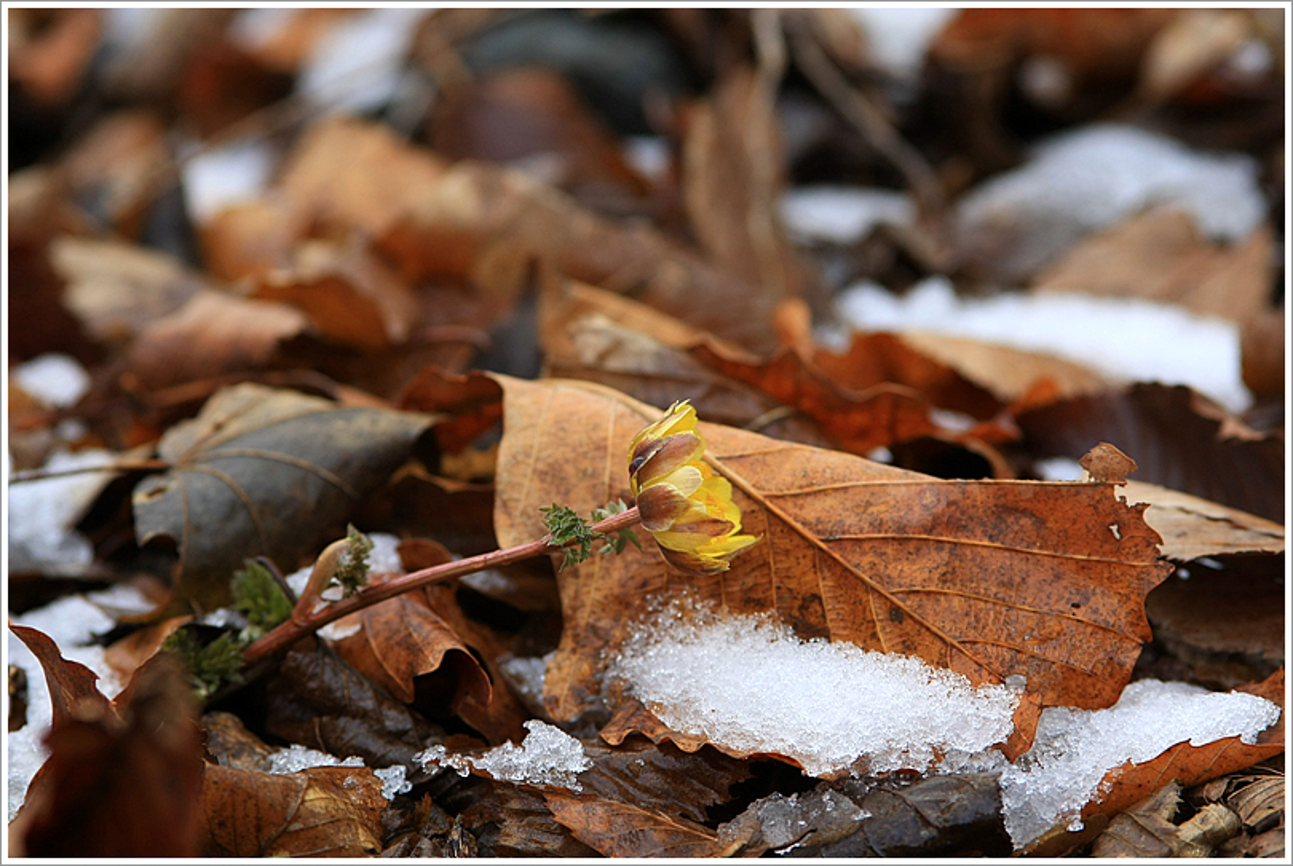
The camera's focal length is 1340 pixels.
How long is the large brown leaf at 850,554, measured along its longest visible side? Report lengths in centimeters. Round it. 14
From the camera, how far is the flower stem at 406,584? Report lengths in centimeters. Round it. 27
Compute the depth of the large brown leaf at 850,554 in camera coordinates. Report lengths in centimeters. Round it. 28
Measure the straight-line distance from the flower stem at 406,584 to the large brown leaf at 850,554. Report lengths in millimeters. 92
